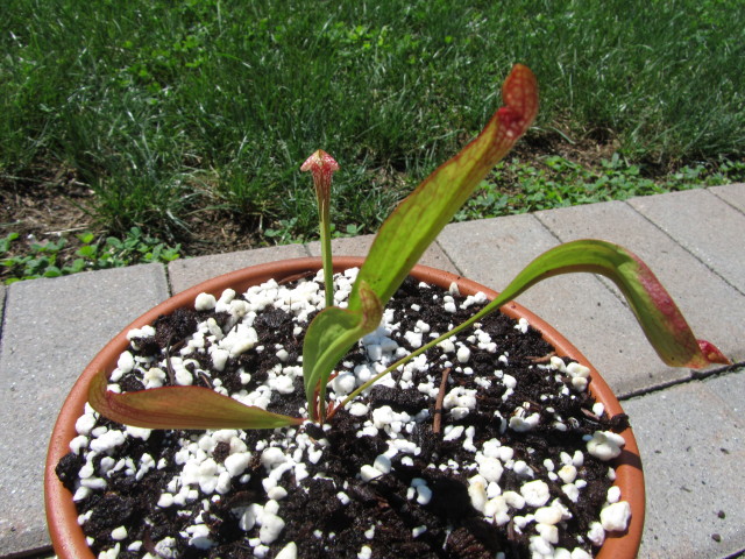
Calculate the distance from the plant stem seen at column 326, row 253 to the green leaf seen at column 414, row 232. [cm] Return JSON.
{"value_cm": 7.5}
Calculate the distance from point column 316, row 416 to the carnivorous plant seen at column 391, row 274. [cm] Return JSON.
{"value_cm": 10.3}
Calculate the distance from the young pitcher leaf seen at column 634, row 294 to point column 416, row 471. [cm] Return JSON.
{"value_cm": 13.7}
